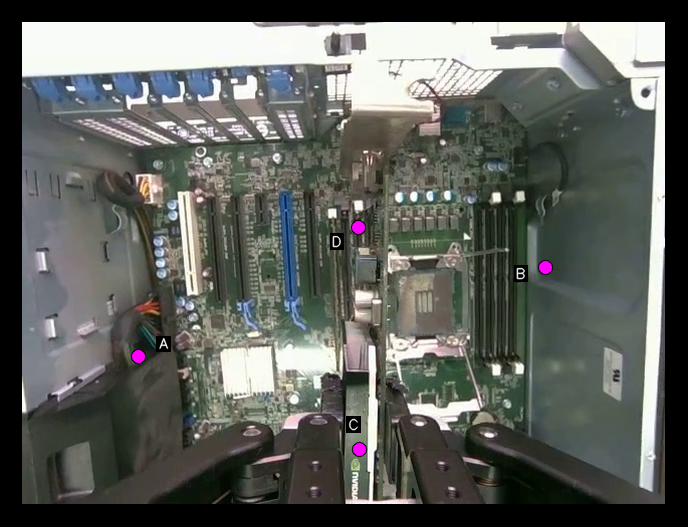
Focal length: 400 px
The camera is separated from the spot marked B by 32.0 centimetres.
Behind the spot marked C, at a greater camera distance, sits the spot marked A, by 16.5 centimetres.
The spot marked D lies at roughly 33.8 centimetres from the camera.
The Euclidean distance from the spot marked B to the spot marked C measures 25.9 centimetres.
